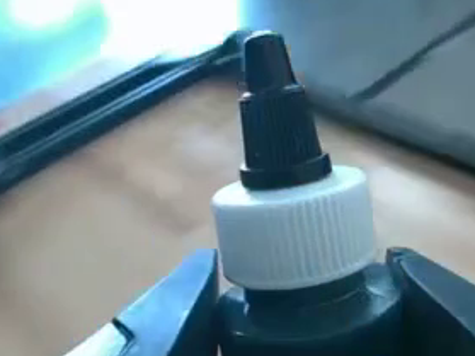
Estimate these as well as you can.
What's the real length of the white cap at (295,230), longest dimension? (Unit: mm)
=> 26 mm.
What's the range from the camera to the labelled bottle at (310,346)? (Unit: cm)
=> 9 cm.
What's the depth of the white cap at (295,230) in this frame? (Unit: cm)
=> 9 cm.
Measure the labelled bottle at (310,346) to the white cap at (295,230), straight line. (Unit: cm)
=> 2 cm.
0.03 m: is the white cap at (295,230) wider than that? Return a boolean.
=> False
